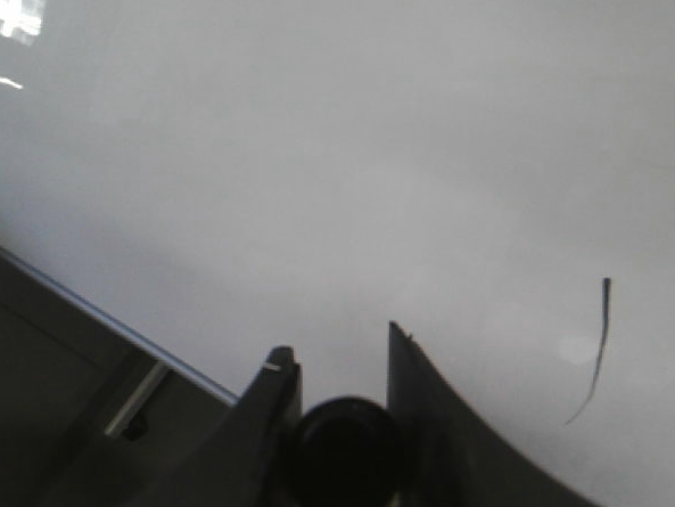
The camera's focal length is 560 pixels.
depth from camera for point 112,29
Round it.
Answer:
40 centimetres
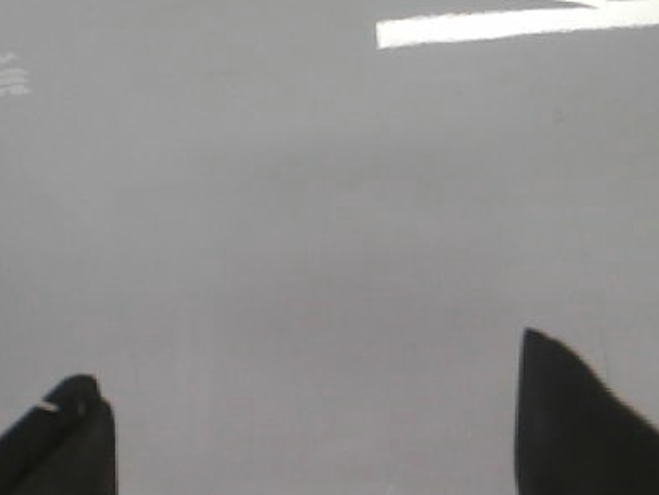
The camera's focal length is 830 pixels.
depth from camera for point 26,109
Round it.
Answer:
41 centimetres
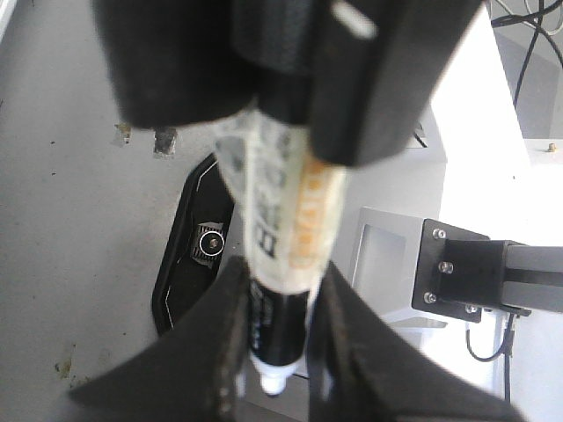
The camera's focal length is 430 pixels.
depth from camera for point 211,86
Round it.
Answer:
5 centimetres
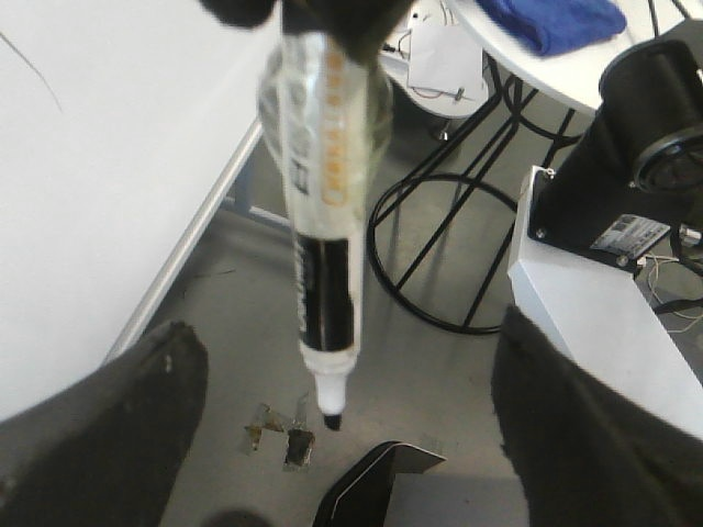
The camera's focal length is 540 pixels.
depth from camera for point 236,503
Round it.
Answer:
100 centimetres
